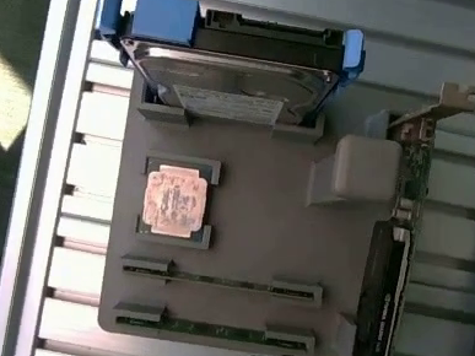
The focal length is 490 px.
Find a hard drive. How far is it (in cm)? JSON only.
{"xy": [219, 65], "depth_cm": 21.9}
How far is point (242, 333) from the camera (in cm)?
35.8
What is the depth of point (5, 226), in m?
1.183
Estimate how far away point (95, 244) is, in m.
0.368
